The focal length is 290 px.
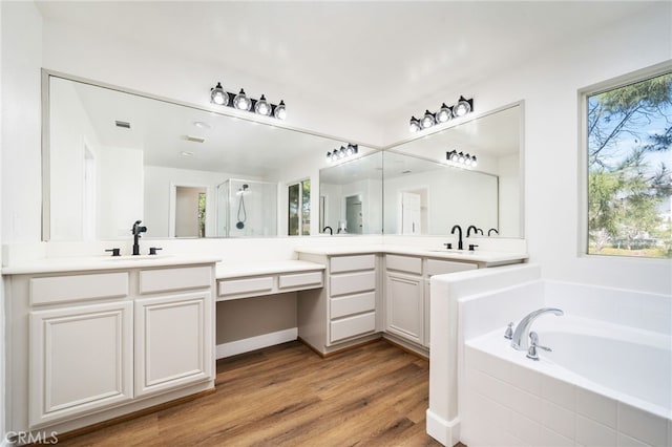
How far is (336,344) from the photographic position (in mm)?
2609

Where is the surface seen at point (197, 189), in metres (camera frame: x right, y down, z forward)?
(-1.17, -0.29, 2.46)

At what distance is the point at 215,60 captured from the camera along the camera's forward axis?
2402 millimetres

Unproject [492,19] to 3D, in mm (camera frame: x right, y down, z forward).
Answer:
(1047, -1362, 1934)

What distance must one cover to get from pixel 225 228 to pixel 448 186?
2190 mm

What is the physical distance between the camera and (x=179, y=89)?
92.5 inches

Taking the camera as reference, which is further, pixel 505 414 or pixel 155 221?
pixel 155 221

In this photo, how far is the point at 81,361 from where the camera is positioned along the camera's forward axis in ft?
5.09

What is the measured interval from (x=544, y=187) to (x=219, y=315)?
9.33 feet

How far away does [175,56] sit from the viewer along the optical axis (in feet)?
7.59

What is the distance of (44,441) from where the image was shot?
151cm

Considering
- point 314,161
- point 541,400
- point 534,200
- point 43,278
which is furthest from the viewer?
point 314,161

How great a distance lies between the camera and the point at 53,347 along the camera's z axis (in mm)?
1492

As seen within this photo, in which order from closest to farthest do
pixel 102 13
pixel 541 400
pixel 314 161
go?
pixel 541 400, pixel 102 13, pixel 314 161

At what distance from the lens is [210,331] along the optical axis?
1923 millimetres

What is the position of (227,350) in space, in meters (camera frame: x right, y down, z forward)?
(-0.95, 1.11, 2.53)

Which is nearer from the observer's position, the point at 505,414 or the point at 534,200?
the point at 505,414

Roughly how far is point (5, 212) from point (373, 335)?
2.74 metres

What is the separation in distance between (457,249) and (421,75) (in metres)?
1.64

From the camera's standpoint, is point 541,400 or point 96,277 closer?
point 541,400

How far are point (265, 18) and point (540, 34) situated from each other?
194 centimetres

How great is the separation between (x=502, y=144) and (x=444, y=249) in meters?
1.07

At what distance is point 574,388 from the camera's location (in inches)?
44.6
